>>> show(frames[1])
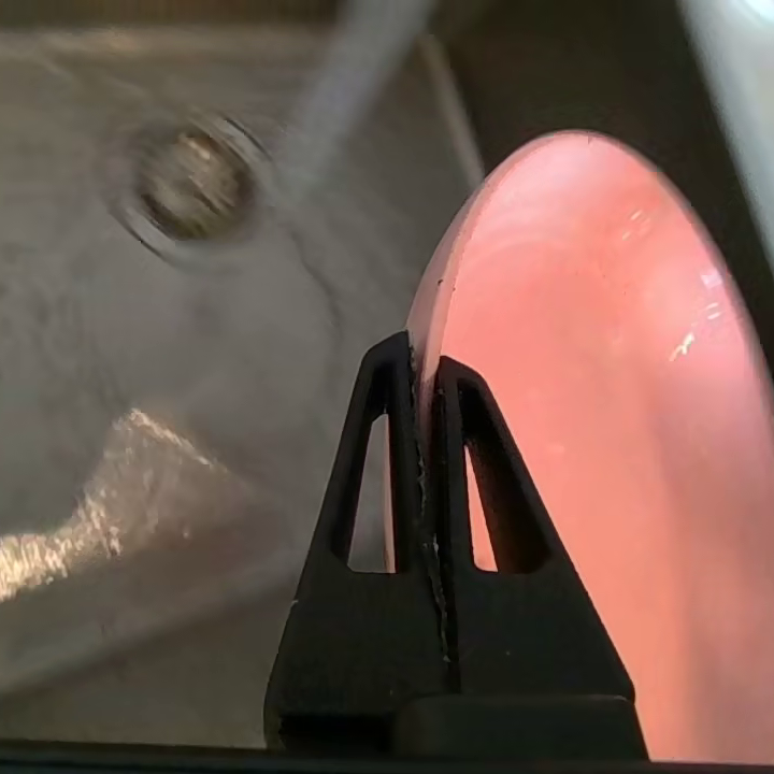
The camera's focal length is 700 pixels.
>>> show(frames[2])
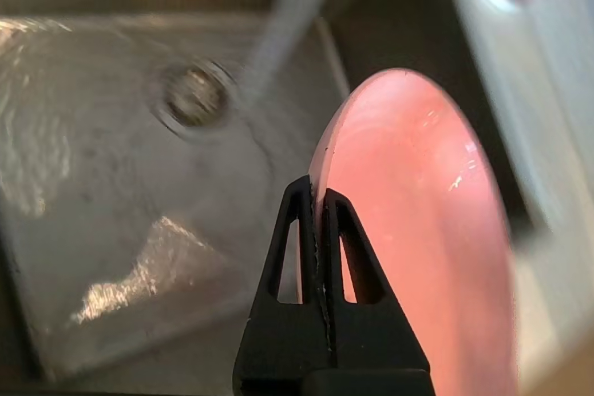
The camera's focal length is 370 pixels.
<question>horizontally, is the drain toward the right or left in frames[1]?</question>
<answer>left</answer>
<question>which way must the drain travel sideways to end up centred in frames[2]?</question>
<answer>right</answer>
